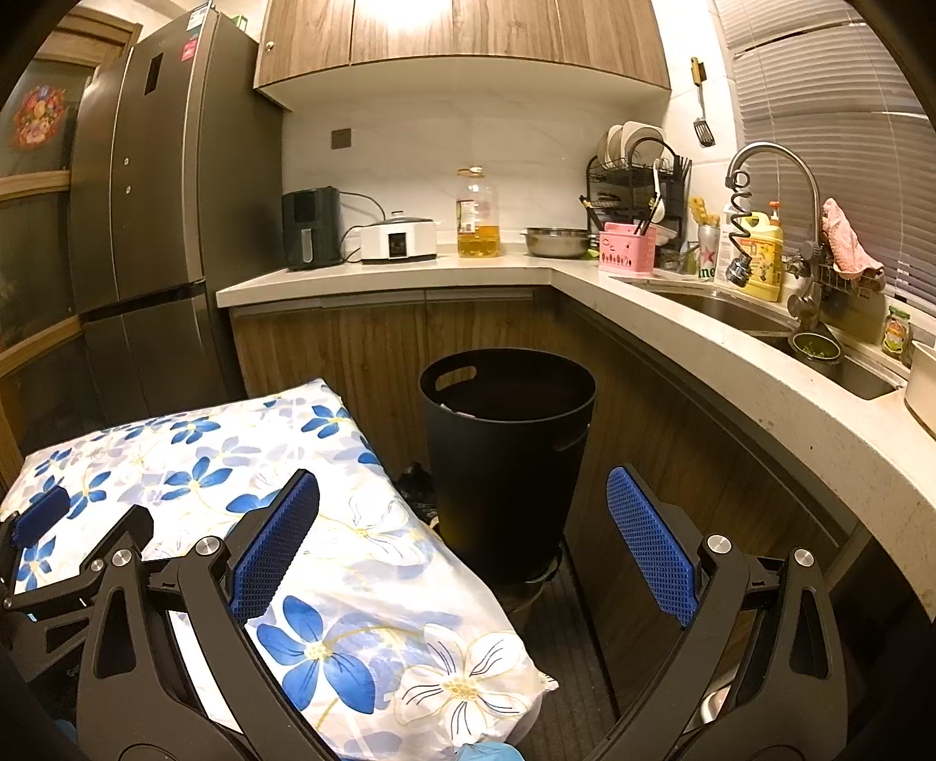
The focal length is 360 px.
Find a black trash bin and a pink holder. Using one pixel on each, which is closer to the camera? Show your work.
Black trash bin: at (508, 432), depth ≈ 34.5 cm
Pink holder: at (625, 252), depth ≈ 81.5 cm
Compare the depths: 34.5 < 81.5
Answer: black trash bin
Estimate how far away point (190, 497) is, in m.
0.299
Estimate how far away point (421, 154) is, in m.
1.254
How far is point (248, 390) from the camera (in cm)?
100.5
